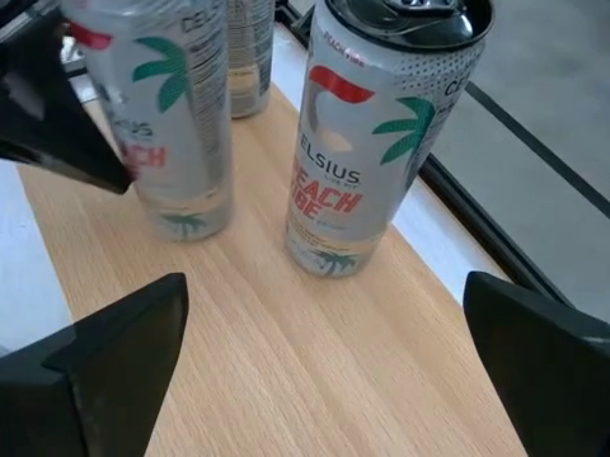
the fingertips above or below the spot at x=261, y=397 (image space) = above
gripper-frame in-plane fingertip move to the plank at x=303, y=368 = 0.003 m left, 0.094 m down
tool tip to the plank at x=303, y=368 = 0.127 m
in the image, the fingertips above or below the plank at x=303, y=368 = above
